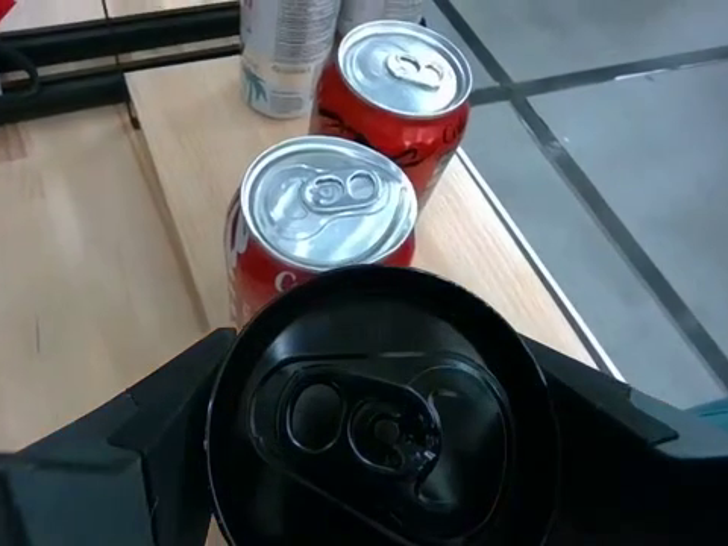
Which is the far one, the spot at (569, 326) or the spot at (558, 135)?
The spot at (558, 135).
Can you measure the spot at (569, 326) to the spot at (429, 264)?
Approximately 0.3 feet.
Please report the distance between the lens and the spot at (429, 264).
Approximately 1.0 feet.
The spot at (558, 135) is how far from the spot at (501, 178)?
Approximately 1.1 feet.
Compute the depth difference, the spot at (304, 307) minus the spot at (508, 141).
Approximately -5.2 feet.
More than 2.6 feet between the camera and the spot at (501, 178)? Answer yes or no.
Yes.
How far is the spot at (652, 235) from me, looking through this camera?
Approximately 5.2 feet.
